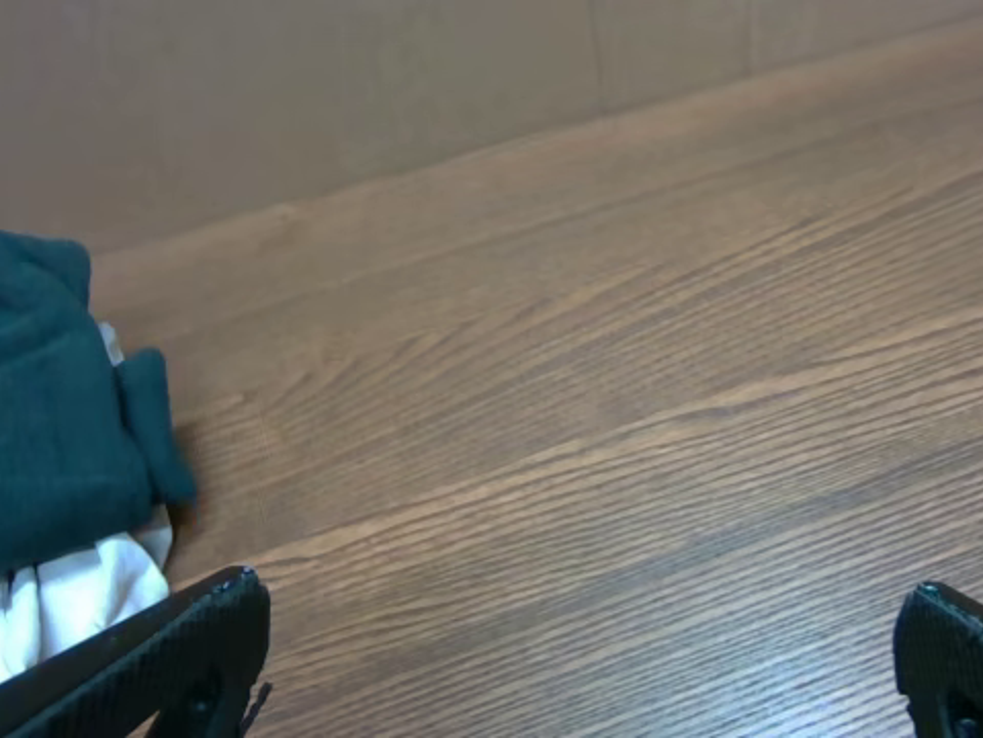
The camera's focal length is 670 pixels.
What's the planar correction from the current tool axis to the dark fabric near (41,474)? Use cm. 21.1 cm left, 7.6 cm down
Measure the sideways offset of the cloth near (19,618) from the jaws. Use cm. 20.3 cm left
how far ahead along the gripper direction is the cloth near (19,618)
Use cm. approx. 10.1 cm
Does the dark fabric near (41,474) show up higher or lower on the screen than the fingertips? higher
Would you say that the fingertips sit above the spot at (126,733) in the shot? yes
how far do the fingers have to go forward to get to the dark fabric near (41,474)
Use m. approx. 0.140 m
